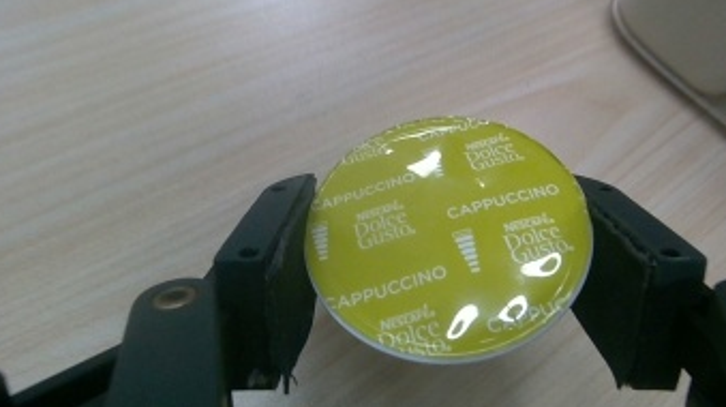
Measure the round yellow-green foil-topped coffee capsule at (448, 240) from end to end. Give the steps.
Physical span ~ 4.9 cm
Edges: (307, 240), (592, 240)
Span in pixels = 592 - 307 = 285 px
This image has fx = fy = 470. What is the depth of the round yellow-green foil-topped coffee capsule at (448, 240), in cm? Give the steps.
Depth = focal length * physical span / span in pixels = 470 * 4.9 / 285 = 8.1 cm
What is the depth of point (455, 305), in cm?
7.3
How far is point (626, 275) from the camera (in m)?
0.07
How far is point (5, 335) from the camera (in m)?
0.12
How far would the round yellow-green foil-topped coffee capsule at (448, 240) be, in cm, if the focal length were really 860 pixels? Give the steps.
Depth = focal length * physical span / span in pixels = 860 * 4.9 / 285 = 14.8 cm
